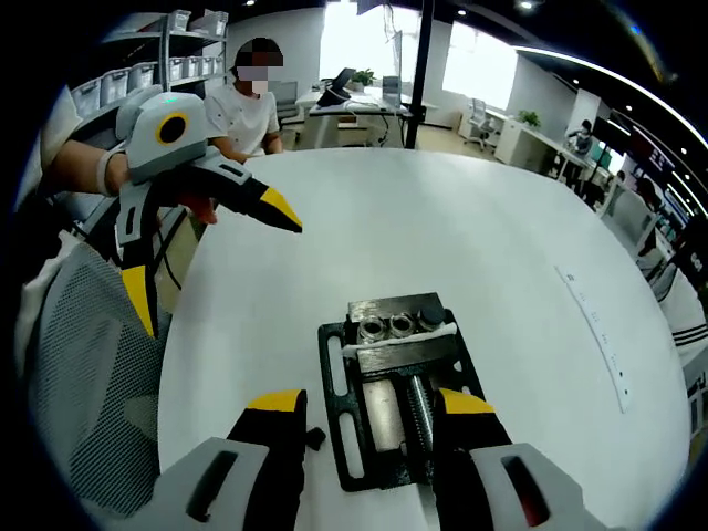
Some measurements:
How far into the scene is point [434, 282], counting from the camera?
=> Looks like 270 millimeters.
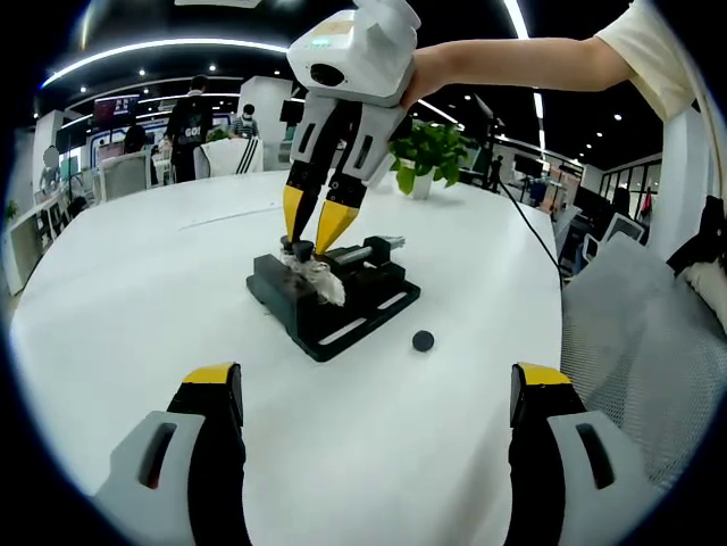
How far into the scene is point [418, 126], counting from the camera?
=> Looks like 672 millimeters.
